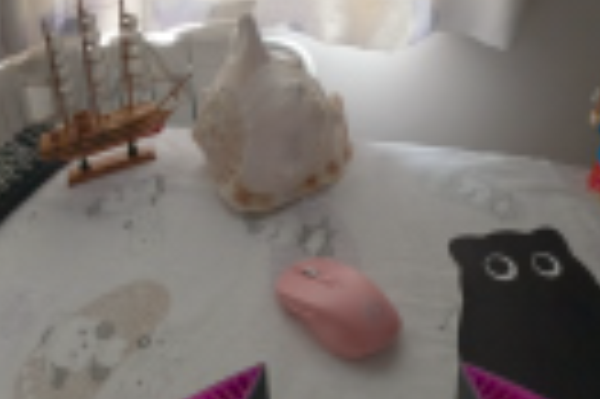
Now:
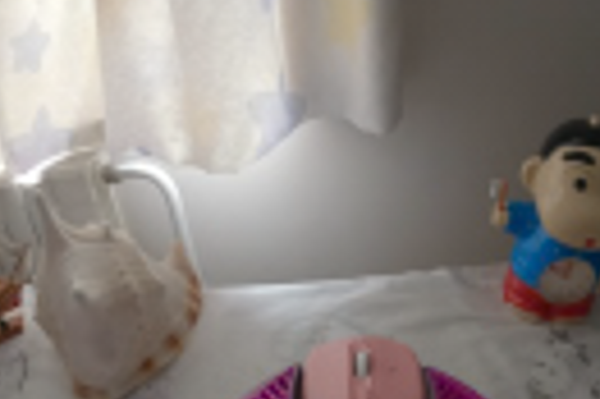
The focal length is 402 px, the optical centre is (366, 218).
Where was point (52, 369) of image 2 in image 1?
[198, 185]
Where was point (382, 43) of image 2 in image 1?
out of view
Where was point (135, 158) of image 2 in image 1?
[282, 32]
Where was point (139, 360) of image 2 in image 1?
[307, 174]
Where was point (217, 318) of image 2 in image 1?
[367, 159]
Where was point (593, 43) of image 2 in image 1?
out of view
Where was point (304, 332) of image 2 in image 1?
[444, 177]
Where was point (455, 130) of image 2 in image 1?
[552, 64]
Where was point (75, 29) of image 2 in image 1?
out of view
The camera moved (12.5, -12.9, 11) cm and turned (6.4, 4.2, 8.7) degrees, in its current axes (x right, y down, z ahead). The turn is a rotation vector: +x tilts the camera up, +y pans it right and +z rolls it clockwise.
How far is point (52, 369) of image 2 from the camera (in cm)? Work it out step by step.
Same point in image 1: (198, 185)
Lens distortion: too large to triangulate
Depth ~ 32.1 cm
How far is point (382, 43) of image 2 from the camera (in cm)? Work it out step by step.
Same point in image 1: out of view, so can't triangulate
Depth ~ 47.5 cm
